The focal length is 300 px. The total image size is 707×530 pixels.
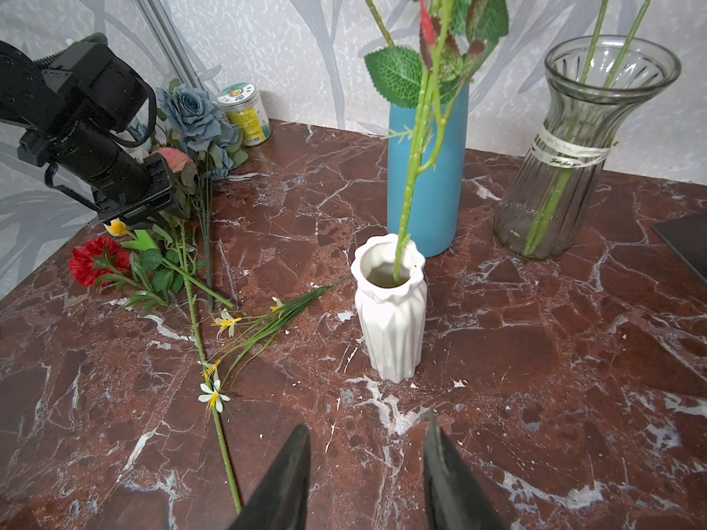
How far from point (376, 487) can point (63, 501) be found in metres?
0.334

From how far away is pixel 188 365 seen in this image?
392 mm

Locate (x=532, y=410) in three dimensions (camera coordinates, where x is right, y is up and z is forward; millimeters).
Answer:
(188, -142, 303)

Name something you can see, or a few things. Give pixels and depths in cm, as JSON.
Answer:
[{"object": "red carnation", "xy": [97, 262], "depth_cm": 47.7}, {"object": "jar", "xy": [245, 115], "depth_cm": 60.5}, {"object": "white vase", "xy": [391, 312], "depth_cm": 21.5}]

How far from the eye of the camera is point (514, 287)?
38.2 cm

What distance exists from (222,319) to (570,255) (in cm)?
47.1

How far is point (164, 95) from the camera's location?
0.493 meters

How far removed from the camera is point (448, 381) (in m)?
0.332

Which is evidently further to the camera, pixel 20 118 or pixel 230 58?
pixel 230 58

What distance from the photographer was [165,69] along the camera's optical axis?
702 millimetres

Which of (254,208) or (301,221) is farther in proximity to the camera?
(254,208)

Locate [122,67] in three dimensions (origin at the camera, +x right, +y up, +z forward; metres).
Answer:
(-0.263, 0.210, 0.352)

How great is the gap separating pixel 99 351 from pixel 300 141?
480mm

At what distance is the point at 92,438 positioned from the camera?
359 millimetres

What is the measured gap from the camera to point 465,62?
5.61 inches

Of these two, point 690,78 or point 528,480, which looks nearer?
point 528,480

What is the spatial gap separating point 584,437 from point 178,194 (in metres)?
0.563

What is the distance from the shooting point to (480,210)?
46.2 cm
